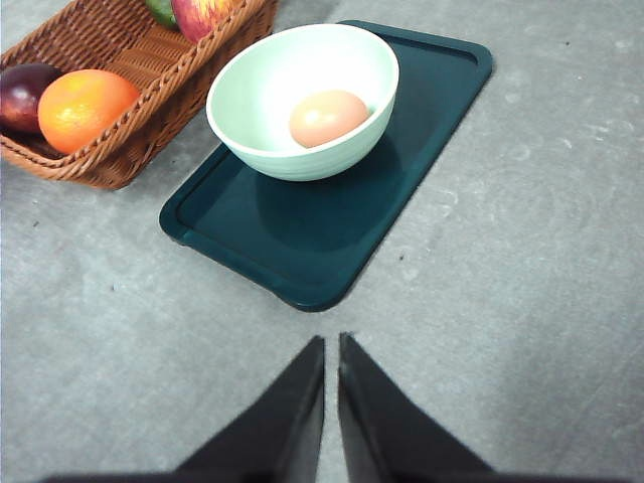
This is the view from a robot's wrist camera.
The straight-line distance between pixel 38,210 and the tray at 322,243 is 251 mm.
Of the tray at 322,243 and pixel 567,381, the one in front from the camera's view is pixel 567,381.
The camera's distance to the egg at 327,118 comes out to 310 mm.
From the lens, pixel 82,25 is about 449 mm away.
